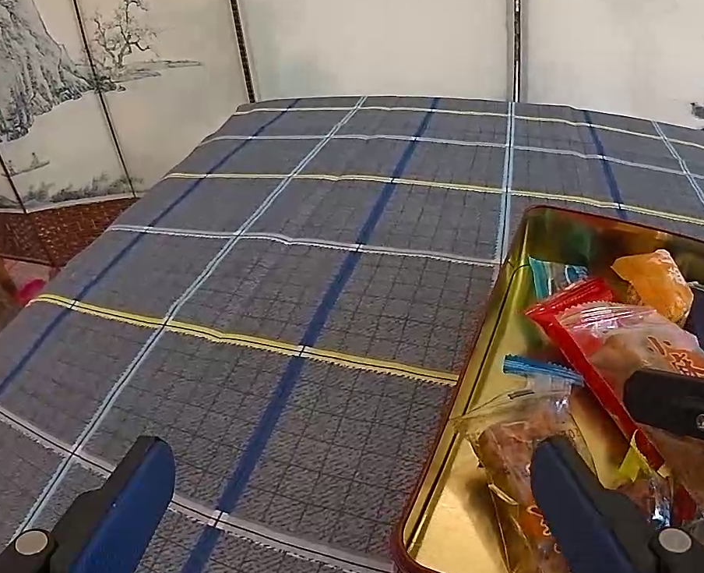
**Which of these is closer to the viewer: the spot at (513, 63) or the checked bench at pixel (279, 278)?
A: the checked bench at pixel (279, 278)
B: the spot at (513, 63)**
A: the checked bench at pixel (279, 278)

**From where this photo was taken, how far away is the spot at (176, 428)?
A: 11.0cm
B: 52.2cm
C: 5.1cm
D: 24.0cm**
D: 24.0cm

**How far off is the gold tin at pixel (442, 528) from whoever took this picture?
A: 35.4cm
B: 18.4cm**
B: 18.4cm

